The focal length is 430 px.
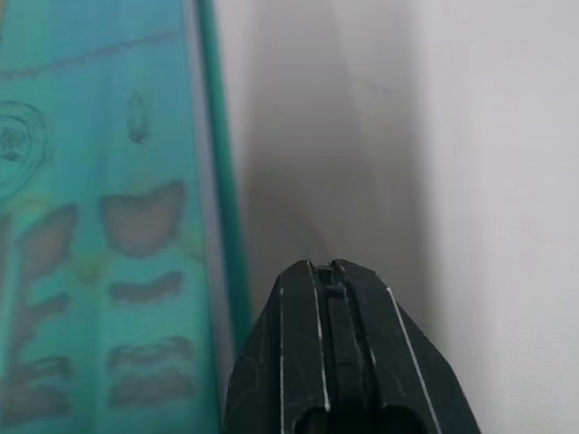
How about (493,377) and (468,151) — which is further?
(468,151)

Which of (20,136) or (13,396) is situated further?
(20,136)

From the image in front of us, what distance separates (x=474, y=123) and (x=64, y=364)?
12.8cm

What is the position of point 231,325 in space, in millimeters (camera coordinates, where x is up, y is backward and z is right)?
(-24, -93, -13)

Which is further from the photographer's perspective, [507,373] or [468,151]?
[468,151]

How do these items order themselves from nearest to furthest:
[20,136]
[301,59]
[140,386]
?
[140,386] < [20,136] < [301,59]

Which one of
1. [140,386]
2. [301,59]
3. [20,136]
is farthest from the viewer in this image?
[301,59]

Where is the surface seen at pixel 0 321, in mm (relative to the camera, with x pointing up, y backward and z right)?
(-24, -96, -67)

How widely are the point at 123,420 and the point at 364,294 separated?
5.9cm

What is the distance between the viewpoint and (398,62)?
14.2 centimetres

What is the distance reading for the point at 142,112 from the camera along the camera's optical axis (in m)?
0.12

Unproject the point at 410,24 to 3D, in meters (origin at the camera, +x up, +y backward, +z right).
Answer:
(0.065, -0.147, 0.041)

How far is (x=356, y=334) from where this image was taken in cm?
6.9

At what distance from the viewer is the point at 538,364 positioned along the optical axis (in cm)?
10.6

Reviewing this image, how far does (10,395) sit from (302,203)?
85mm

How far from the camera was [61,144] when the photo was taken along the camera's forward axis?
117mm

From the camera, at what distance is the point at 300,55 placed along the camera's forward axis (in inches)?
5.64

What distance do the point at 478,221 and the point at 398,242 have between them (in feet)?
0.07

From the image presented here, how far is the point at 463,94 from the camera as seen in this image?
0.14 m

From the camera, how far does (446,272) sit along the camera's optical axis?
0.384 feet

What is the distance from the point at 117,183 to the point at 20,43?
57mm

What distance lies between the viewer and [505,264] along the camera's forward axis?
0.380 ft
